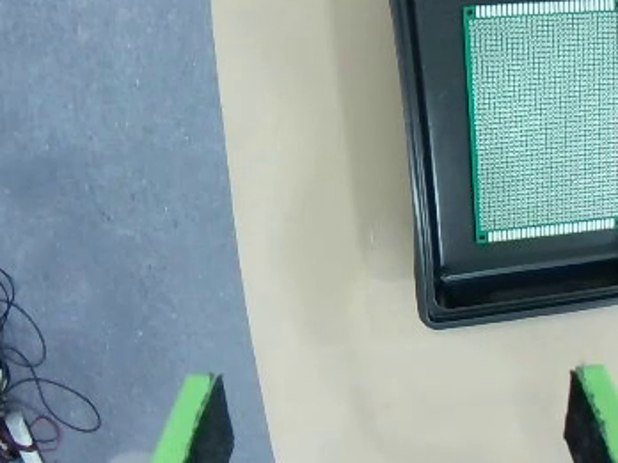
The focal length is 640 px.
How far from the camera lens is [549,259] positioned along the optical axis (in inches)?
12.50

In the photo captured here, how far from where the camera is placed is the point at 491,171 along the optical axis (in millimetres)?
303

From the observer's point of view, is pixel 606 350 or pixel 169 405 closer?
pixel 606 350

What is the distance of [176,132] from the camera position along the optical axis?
4.055 feet

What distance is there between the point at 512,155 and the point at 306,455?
0.225 meters

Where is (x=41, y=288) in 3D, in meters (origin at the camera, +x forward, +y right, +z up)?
(1.424, -0.634, -0.139)

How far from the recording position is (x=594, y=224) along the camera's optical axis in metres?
0.308

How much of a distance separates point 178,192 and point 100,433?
743 mm

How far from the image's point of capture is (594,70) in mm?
277

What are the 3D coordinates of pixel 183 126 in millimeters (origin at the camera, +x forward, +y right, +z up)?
(1230, -248, 201)

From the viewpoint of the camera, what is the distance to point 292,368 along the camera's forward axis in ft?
1.190

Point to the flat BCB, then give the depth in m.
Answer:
[546,119], 0.290 m

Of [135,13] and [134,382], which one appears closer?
[135,13]

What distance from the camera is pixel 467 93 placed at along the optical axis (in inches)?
11.36

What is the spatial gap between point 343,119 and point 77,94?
1072mm

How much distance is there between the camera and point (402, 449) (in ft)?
1.250

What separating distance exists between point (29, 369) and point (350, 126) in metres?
1.495

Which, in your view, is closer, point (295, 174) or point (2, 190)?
point (295, 174)
